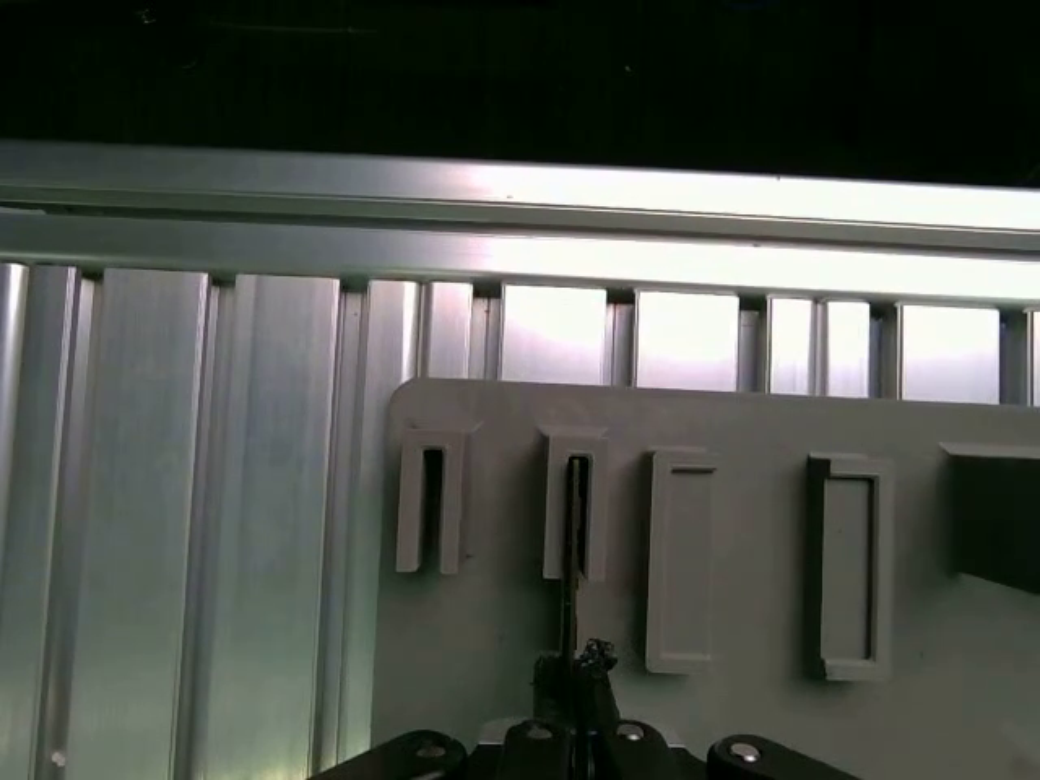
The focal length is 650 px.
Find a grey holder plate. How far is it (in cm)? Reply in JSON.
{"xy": [782, 545], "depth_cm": 18.2}
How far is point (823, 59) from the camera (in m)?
0.881
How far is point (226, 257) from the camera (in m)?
0.188
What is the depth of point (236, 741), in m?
0.184
